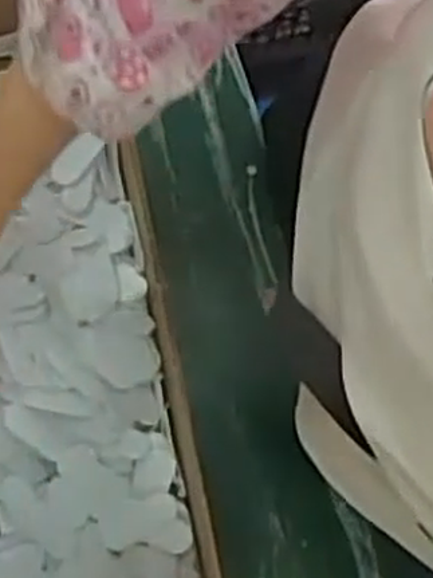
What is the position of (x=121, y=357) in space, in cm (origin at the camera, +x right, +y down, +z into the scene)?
(-6.0, 4.3, 58.6)

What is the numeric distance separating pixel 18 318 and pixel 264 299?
16.6 centimetres

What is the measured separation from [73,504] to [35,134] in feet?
0.735

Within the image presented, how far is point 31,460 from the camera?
569 mm

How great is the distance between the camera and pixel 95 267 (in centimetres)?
59.6

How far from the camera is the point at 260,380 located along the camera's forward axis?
61.5cm

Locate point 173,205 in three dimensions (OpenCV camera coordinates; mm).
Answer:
(-30, -56, 648)

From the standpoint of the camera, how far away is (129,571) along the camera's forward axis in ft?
1.810

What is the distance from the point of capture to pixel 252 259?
650mm

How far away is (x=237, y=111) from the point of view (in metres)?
0.677

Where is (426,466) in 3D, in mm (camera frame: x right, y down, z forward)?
(78, 67, 364)

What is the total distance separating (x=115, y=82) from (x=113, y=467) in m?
0.242

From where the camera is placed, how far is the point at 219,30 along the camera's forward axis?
18.15 inches

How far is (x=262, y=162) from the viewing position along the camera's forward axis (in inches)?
26.36

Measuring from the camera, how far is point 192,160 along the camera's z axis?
659 mm
